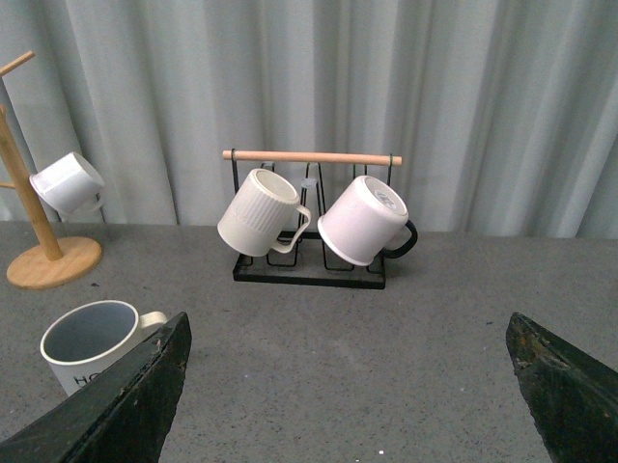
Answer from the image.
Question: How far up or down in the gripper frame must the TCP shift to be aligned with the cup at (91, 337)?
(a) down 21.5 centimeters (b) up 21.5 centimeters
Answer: (a) down 21.5 centimeters

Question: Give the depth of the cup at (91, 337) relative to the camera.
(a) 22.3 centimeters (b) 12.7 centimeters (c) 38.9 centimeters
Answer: (c) 38.9 centimeters

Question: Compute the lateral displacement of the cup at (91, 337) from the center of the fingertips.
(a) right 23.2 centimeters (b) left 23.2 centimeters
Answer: (b) left 23.2 centimeters

